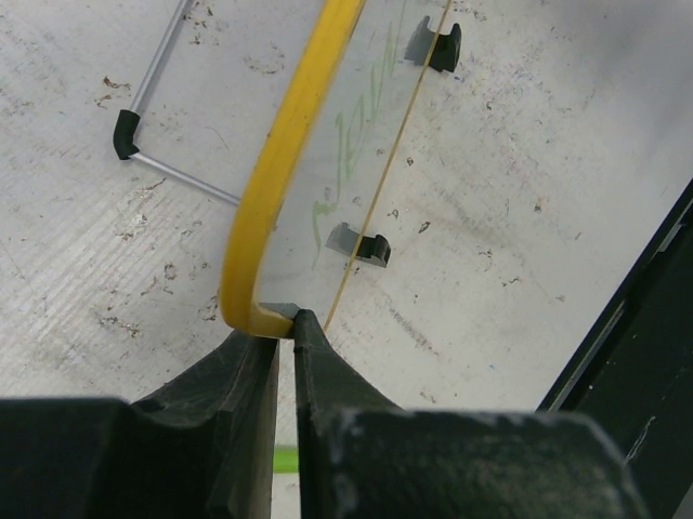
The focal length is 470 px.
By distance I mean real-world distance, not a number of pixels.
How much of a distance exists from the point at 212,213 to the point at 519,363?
0.239m

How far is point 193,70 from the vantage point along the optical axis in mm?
267

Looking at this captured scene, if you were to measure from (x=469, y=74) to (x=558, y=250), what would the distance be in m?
0.145

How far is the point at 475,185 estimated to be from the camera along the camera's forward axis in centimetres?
33.9

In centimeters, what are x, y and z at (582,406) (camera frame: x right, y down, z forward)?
(17.7, 11.1, 37.0)

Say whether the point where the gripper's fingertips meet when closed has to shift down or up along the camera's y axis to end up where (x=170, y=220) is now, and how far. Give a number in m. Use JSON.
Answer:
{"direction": "up", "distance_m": 0.041}

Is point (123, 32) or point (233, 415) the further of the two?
point (123, 32)

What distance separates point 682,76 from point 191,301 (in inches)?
17.30

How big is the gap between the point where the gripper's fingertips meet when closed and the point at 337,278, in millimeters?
144

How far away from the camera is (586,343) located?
374mm

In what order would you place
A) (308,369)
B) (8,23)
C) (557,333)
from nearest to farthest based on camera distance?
1. (308,369)
2. (8,23)
3. (557,333)

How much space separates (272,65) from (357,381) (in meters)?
0.246

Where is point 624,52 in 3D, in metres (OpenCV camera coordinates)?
(0.221, -0.166, 0.397)

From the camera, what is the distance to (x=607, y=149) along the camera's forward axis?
387mm

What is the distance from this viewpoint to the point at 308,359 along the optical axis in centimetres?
10.0

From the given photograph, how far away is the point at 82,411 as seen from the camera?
3.2cm

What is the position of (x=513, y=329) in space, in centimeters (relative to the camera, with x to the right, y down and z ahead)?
(11.9, 5.0, 34.8)

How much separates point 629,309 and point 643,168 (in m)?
0.115

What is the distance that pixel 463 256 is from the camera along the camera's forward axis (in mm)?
333

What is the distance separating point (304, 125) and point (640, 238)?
0.406m

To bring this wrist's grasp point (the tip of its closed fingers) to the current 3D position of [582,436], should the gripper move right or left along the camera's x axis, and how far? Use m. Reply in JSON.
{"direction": "right", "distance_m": 0.037}

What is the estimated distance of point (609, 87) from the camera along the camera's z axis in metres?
0.390

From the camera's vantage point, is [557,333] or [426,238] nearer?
[426,238]

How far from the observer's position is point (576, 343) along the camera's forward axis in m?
0.369

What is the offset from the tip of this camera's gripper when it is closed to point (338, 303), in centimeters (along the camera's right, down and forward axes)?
(1.5, 0.9, 14.8)

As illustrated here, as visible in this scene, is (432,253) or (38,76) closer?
(38,76)

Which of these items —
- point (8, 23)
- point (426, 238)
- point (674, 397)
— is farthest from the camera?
point (674, 397)
